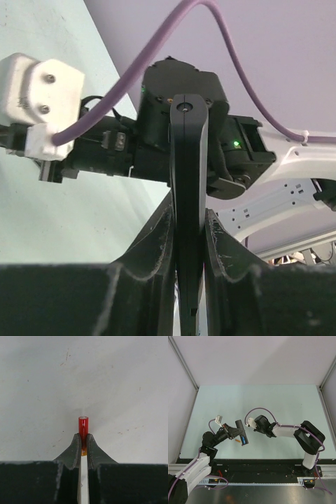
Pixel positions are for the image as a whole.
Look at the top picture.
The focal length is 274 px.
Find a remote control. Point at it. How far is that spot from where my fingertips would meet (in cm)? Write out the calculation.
Where the fingertips would meet: pixel (190, 202), depth ≈ 14.9 cm
Remote control: pixel (190, 176), depth ≈ 9.6 cm
Forward = object depth − fingertip depth = 9.6 − 14.9 = -5.3 cm
Right of the fingertips ≈ 0.0 cm
Down from the fingertips ≈ -1.6 cm
Straight-line distance = √(forward² + right² + down²) = √((-5.3)² + 0.0² + (-1.6)²) = 5.5 cm
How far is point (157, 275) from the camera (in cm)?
6.5
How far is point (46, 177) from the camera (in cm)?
21.6
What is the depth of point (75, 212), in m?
0.386
